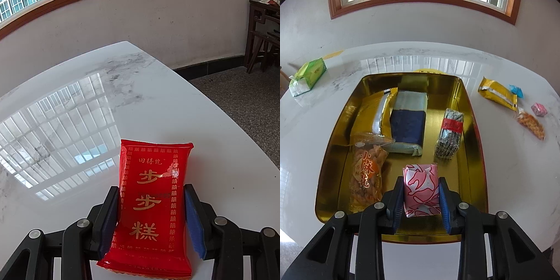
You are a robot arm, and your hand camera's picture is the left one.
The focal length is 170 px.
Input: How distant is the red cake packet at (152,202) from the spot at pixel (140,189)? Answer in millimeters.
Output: 12 mm
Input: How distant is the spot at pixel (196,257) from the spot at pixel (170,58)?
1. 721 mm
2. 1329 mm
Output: 2. 1329 mm
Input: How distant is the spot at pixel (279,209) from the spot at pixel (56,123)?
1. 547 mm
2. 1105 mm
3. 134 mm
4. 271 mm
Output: 4. 271 mm
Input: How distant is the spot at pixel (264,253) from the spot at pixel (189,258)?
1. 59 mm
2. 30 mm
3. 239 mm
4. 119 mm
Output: 1. 59 mm
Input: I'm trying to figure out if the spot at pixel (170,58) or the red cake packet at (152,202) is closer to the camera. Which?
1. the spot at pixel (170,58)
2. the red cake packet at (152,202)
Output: 2. the red cake packet at (152,202)
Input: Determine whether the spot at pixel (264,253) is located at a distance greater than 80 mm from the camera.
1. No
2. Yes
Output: 1. No
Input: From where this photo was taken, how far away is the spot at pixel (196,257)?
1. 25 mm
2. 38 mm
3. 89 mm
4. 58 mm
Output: 3. 89 mm
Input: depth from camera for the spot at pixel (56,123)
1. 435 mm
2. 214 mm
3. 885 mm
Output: 2. 214 mm
